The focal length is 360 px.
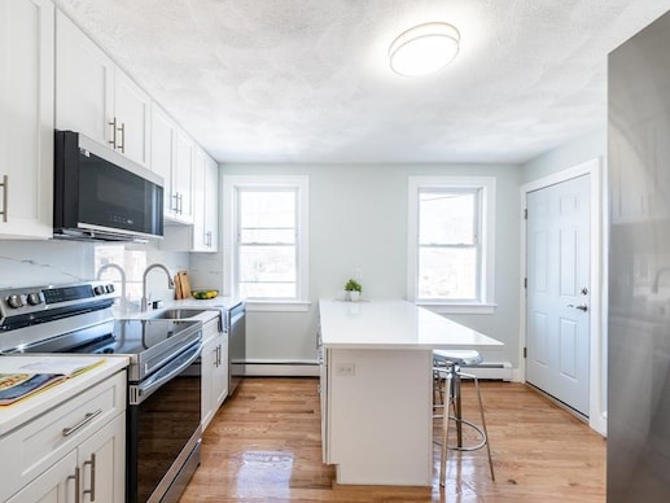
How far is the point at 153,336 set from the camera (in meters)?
1.80

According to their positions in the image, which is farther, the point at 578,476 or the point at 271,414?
the point at 271,414

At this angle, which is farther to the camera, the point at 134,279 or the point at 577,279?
the point at 577,279

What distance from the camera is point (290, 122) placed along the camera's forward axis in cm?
266

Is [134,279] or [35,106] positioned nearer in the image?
[35,106]

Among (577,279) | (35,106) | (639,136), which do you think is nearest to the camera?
(639,136)

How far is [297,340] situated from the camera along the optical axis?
3.87m

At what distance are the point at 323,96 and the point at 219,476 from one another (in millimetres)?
2400

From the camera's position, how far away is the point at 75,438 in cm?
111

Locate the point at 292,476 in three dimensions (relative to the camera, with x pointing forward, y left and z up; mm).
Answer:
(2112, 264, -1344)

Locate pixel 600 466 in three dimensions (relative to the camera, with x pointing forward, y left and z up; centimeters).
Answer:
(238, -167, -136)

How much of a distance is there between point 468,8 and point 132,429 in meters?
2.18

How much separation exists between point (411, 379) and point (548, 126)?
224 centimetres

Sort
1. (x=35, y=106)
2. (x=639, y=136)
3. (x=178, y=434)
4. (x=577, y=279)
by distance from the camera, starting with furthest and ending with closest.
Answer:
(x=577, y=279)
(x=178, y=434)
(x=35, y=106)
(x=639, y=136)

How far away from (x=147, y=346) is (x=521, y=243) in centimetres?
374

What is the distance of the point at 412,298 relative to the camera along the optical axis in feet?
12.9

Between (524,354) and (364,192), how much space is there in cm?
240

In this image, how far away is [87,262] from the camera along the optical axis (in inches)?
82.0

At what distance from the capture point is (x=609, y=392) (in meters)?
0.99

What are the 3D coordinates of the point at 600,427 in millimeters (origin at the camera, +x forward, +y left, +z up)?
(2840, -1995, -1328)

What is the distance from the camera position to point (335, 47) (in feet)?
5.59

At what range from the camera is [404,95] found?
7.42 feet

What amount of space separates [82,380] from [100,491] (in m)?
0.46
